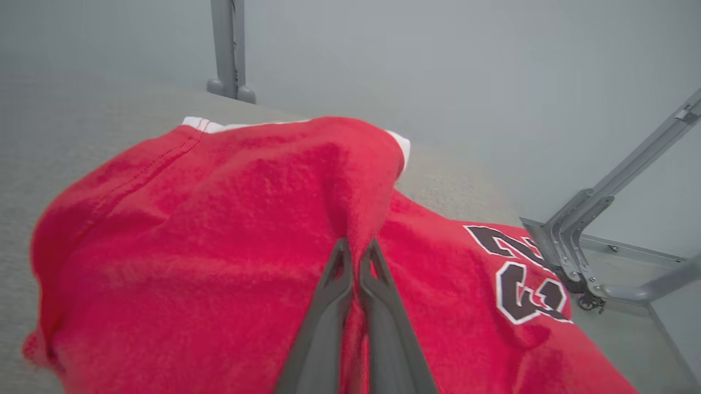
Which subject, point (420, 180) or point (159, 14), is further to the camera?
point (159, 14)

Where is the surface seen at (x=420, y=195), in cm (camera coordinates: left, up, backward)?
(-8.1, 2.6, -30.5)

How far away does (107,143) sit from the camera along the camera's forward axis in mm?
244

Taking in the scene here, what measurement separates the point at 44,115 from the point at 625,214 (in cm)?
125.4

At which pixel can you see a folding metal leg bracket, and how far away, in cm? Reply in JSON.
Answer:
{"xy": [578, 229], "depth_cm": 81.6}

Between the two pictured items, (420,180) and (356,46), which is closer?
(420,180)

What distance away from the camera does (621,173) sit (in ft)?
2.28

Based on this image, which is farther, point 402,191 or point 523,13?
point 523,13

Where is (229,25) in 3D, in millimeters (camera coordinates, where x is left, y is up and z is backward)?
(247, 401, -552)

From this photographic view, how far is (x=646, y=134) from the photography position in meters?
0.63

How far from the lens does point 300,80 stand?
617 millimetres

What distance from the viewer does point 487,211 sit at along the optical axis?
31.4 centimetres

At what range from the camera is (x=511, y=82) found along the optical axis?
582mm

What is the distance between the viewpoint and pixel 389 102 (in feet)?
2.09

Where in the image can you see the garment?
(219, 262)

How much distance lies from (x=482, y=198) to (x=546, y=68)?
0.45 m

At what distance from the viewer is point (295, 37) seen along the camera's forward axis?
1.825 ft

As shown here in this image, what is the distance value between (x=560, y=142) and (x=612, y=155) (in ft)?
0.51

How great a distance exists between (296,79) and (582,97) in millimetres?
649
